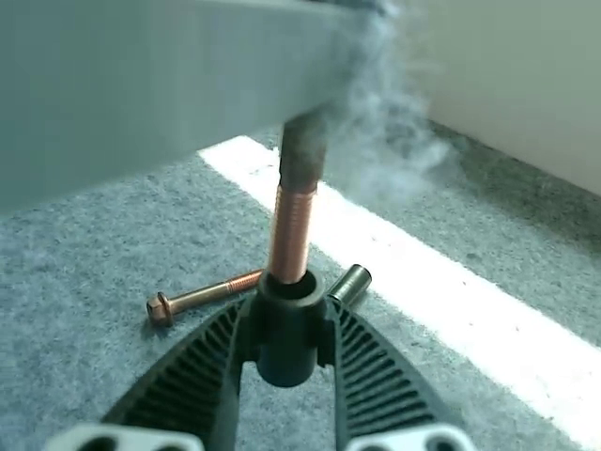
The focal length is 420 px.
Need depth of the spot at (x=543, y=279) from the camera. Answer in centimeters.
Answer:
Seen from the camera, the spot at (x=543, y=279) lies at a depth of 31.0 centimeters.
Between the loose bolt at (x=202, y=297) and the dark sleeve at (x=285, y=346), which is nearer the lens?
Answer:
Between the dark sleeve at (x=285, y=346) and the loose bolt at (x=202, y=297), the one more in the foreground is the dark sleeve.
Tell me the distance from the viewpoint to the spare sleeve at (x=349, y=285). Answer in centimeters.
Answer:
The estimated depth of the spare sleeve at (x=349, y=285) from the camera is 26.3 centimeters.
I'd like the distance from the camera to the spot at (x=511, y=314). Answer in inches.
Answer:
The spot at (x=511, y=314) lies at roughly 11.1 inches from the camera.
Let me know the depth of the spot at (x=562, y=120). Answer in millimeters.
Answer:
Relative to the camera, the spot at (x=562, y=120) sits at a depth of 401 millimeters.
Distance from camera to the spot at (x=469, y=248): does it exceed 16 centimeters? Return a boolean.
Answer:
true
